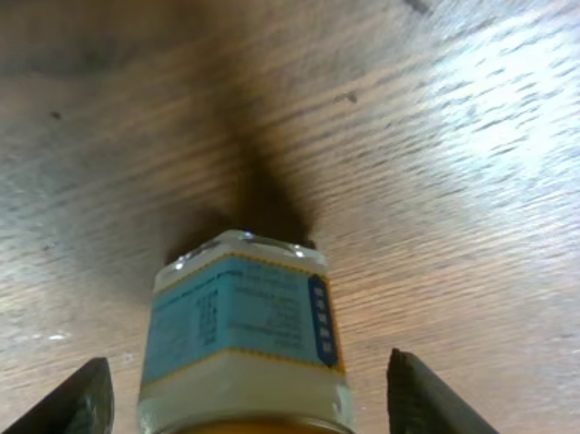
* **tool-frame up/down offset to the blue-and-white label at 247,305:** Up: 1.8 cm
* **tool tip to the small bottle at 244,392:** 1.8 cm
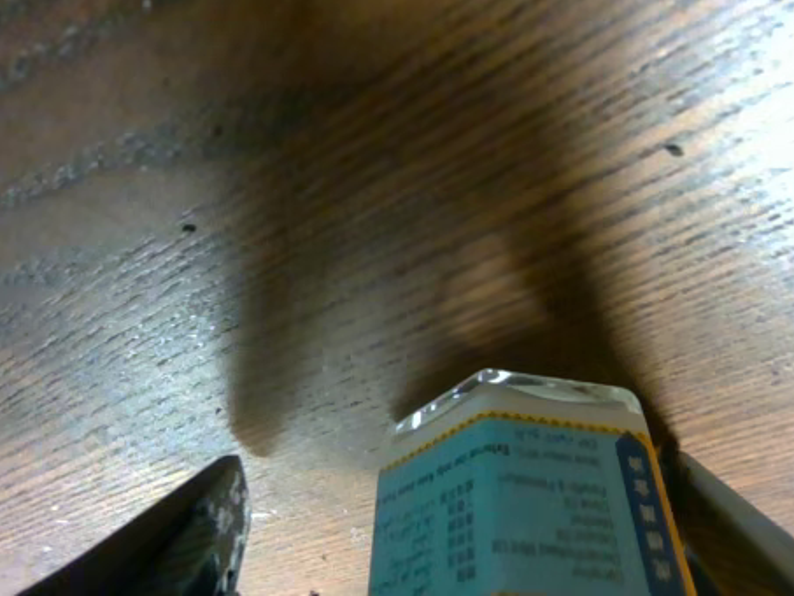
* **tool tip to the small bottle at 523,505:** 3.3 cm
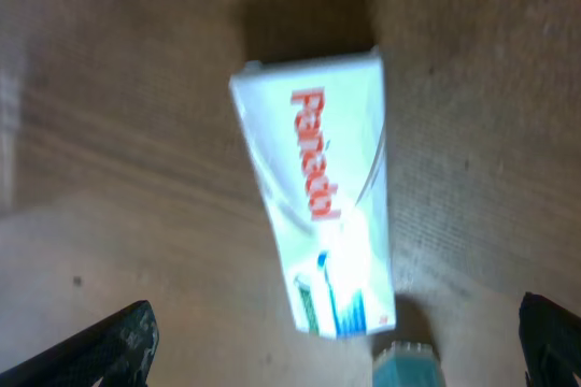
* **tool tip to the white cardboard Panadol box at 309,102:** 6.9 cm
